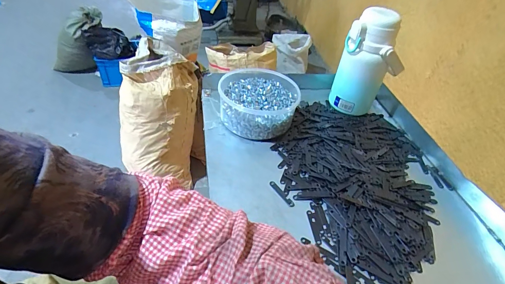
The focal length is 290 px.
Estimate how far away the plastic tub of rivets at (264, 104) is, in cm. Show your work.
Edges: (219, 101), (300, 101)
Actual span ≈ 15.5 cm
Span in pixels = 300 - 219 = 81 px
Distance = focal length · actual span / span in pixels = 290 · 15.5 / 81 = 55.5 cm
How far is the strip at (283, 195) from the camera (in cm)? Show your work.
Edges: (270, 181), (293, 206)
Actual span ≈ 5.1 cm
Span in pixels = √((293 - 270)² + (206 - 181)²) = 34 px
Distance = focal length · actual span / span in pixels = 290 · 5.1 / 34 = 43.5 cm
